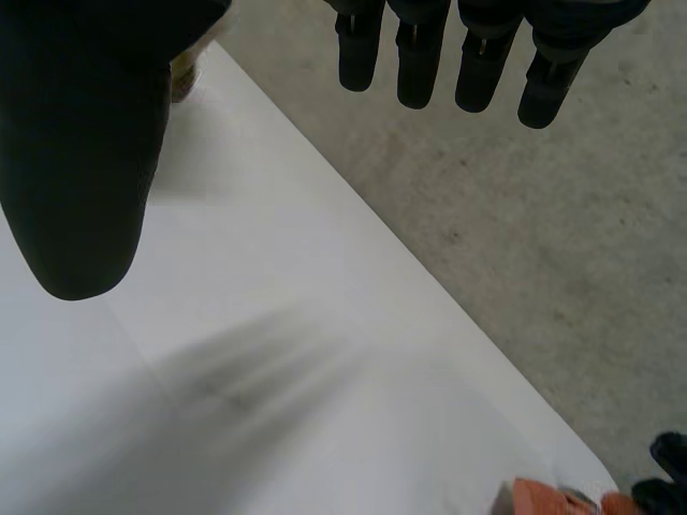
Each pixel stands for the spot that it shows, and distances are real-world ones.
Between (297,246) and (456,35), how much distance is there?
1.417 ft

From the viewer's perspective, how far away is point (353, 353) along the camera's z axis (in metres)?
0.416

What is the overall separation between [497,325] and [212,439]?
1.764 feet

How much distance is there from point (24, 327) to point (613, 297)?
0.668 m

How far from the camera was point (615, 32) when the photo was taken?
1.792 feet

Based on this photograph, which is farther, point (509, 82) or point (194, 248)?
point (509, 82)

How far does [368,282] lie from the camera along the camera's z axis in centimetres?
55.1

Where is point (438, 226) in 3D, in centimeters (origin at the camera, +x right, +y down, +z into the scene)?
(16.6, -4.5, 71.1)

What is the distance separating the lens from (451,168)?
686mm

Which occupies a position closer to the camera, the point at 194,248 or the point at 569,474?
the point at 194,248

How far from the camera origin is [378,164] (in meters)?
0.755

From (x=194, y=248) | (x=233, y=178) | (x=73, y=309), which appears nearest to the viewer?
(x=73, y=309)

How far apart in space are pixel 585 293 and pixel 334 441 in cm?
47.2

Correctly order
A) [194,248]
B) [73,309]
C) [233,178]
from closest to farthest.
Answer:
[73,309] < [194,248] < [233,178]

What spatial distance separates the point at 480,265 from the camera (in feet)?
2.242

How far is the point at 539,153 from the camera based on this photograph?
615 mm

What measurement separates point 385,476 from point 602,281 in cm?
45.3

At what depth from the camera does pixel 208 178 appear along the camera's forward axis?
1.593 ft

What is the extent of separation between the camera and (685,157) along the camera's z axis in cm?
52.5

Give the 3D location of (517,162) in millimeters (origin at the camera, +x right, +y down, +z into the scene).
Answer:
(267, -137, 632)

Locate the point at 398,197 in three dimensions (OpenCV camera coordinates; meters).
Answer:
(0.103, -0.098, 0.742)

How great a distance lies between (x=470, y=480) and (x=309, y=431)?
18.4 centimetres

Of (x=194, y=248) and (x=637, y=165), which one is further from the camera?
(x=637, y=165)
